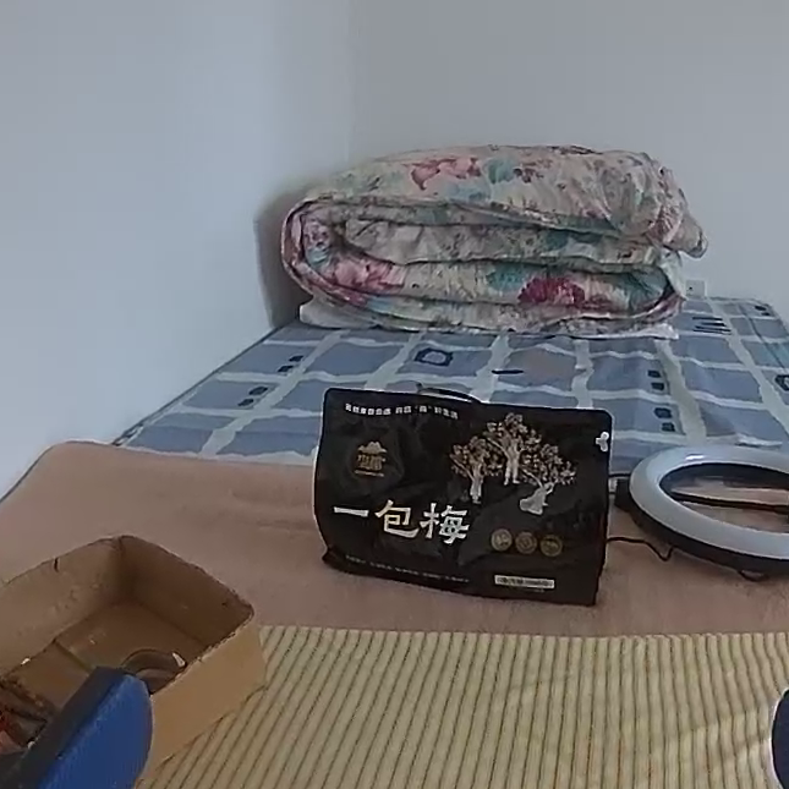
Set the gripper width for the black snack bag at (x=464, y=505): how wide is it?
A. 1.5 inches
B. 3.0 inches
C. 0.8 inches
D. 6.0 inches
D

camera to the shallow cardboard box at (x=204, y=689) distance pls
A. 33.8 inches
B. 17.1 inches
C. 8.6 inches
B

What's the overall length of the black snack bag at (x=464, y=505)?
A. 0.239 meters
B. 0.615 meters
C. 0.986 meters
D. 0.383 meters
A

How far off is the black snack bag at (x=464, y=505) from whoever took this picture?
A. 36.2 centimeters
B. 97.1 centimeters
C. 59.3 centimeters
C

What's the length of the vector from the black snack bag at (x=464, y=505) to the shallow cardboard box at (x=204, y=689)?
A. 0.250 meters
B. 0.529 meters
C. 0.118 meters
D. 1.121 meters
A

